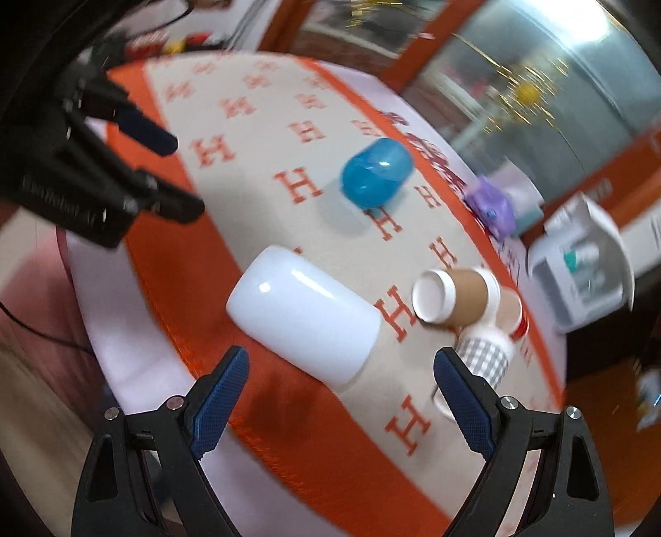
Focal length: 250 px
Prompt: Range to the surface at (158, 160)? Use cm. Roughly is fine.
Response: 19

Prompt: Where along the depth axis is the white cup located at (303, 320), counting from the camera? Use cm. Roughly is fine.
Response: 15

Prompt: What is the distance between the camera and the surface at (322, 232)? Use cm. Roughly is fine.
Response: 25

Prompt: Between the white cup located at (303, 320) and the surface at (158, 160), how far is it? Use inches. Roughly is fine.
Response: 9

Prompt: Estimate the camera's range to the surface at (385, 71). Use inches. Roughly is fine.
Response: 25

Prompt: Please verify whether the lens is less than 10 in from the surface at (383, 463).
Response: yep

